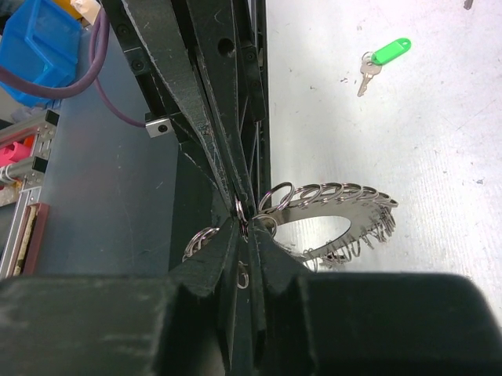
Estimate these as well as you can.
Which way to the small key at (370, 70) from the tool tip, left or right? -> Easy: right.
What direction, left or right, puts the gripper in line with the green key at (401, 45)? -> Easy: right.
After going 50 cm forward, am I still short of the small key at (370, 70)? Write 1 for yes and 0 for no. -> 0
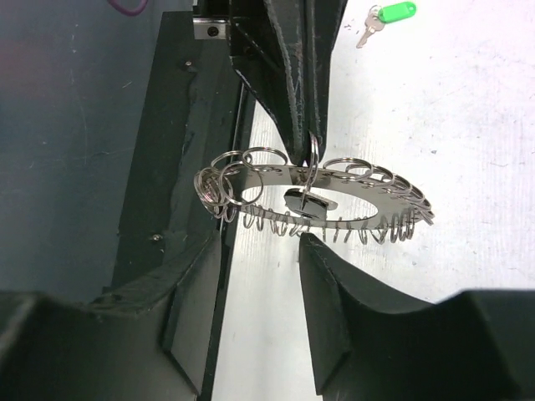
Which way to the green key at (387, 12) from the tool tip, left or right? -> Easy: right.
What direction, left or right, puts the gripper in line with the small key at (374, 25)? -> Easy: right.
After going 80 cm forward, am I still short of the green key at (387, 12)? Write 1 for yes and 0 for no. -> 0
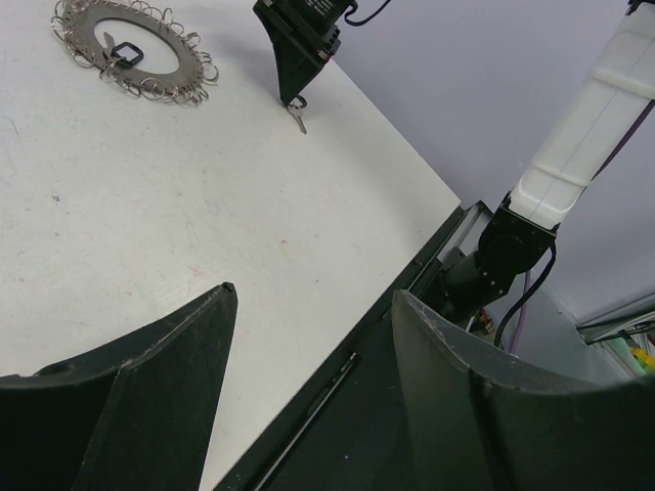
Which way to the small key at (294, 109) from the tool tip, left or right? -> Easy: left.
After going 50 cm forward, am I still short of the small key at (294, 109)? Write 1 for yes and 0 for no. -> 0
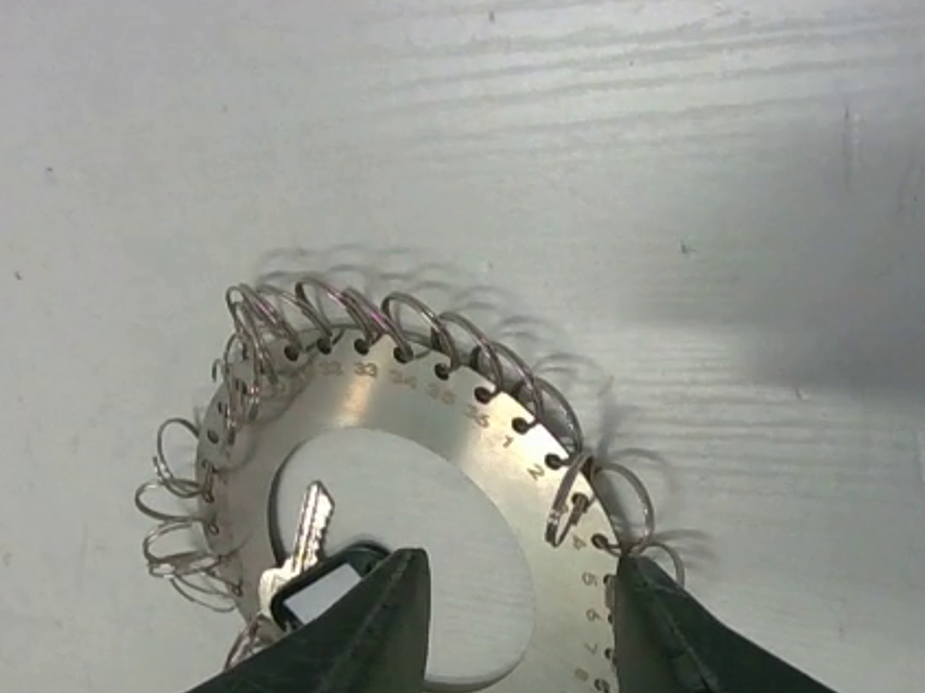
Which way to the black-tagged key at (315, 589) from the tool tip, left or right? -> Easy: left.
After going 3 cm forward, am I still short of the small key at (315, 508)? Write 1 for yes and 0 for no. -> 1
